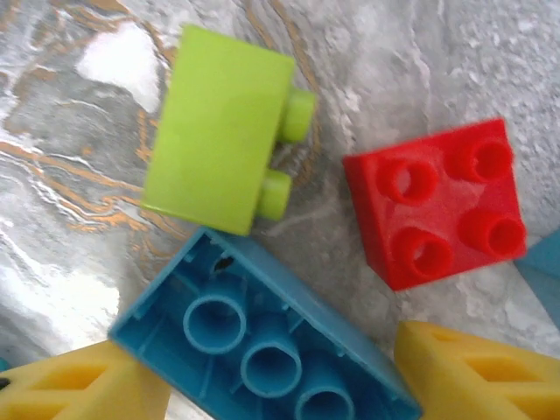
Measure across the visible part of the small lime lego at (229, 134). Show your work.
Real size ≈ 3.1 cm
Edge pixels: (203, 225), (255, 46)
Apparent size = √((255 − 203)² + (225 − 46)²) = 186 px
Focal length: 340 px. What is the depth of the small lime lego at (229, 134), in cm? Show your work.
Depth = focal length × real size / apparent size = 340 × 3.1 / 186 = 5.7 cm
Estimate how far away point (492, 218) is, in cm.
7.1
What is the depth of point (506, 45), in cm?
8.7
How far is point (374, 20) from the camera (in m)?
0.085
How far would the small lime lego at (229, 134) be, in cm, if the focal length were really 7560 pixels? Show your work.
Depth = focal length × real size / apparent size = 7560 × 3.1 / 186 = 126.0 cm
